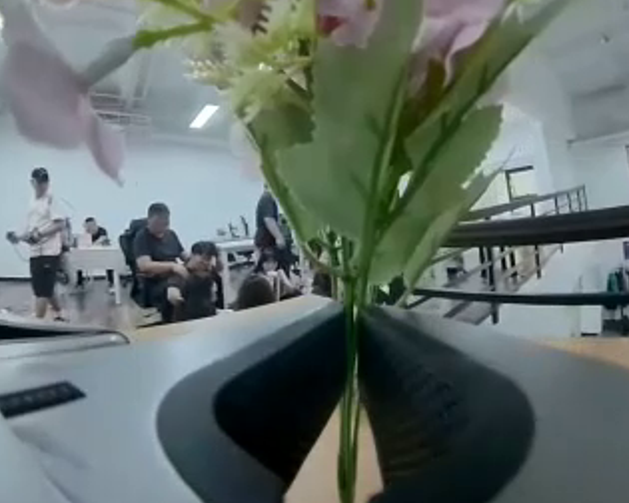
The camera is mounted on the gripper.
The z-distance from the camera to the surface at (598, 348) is 475 mm.
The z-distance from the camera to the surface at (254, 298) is 1565 mm.
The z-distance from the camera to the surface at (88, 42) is 2820 mm.
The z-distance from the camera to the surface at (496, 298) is 843 mm.
